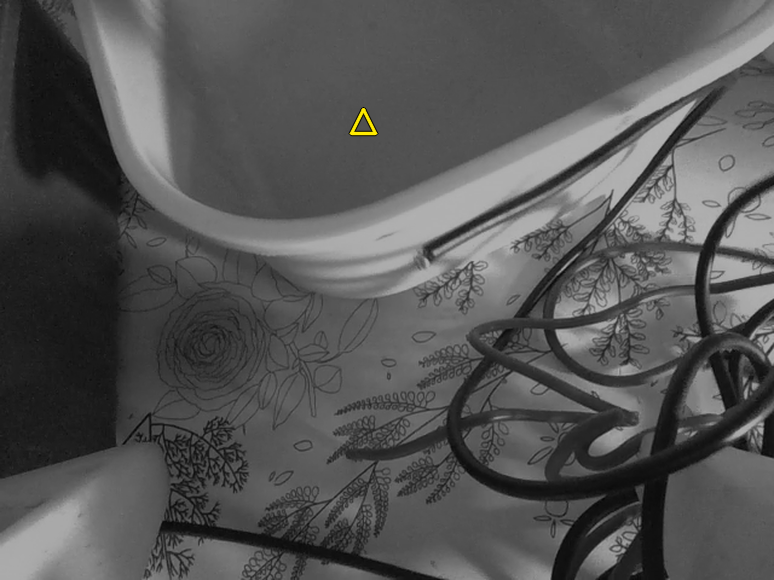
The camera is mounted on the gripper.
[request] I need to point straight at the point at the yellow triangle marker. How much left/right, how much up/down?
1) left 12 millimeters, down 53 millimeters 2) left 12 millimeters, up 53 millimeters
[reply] 2) left 12 millimeters, up 53 millimeters
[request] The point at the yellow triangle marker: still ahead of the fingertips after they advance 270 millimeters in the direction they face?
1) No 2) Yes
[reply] 1) No
